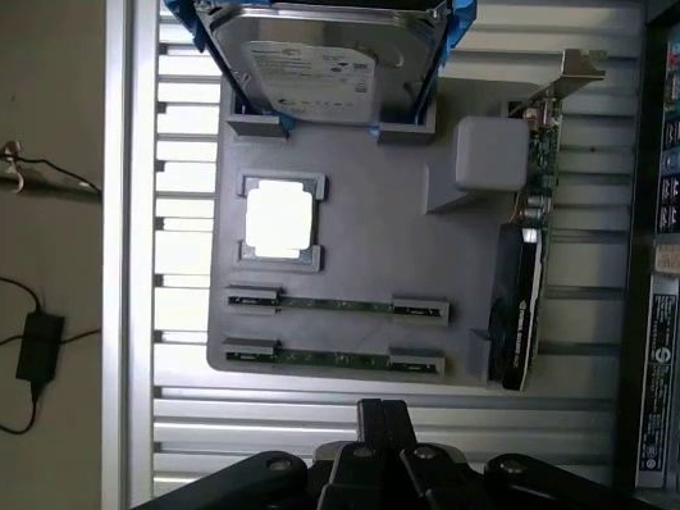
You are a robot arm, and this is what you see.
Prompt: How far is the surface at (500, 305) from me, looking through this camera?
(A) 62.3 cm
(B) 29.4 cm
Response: (B) 29.4 cm

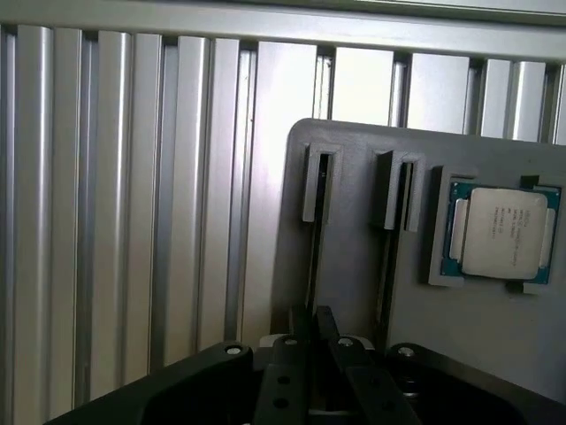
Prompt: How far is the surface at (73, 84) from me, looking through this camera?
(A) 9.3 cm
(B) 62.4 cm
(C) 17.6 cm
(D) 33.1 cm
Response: (C) 17.6 cm

